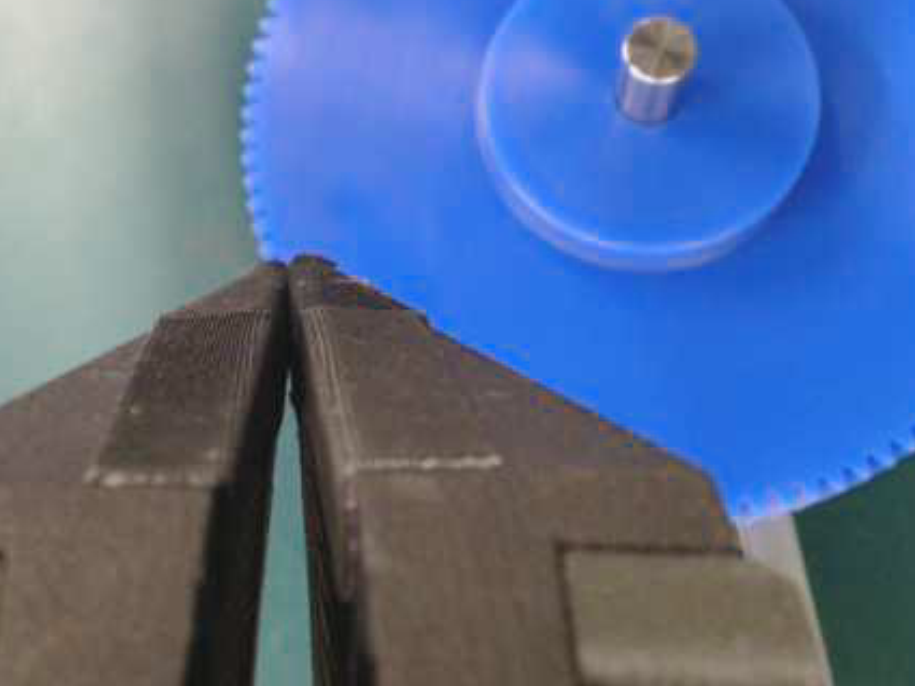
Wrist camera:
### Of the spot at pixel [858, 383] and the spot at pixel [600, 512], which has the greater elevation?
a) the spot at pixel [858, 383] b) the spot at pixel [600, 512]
b

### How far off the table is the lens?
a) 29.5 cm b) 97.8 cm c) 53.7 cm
a

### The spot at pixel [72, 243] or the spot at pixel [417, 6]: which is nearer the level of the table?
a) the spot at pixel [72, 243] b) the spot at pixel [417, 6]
a

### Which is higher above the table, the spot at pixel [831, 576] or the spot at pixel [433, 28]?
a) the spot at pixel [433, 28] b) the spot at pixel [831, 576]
a

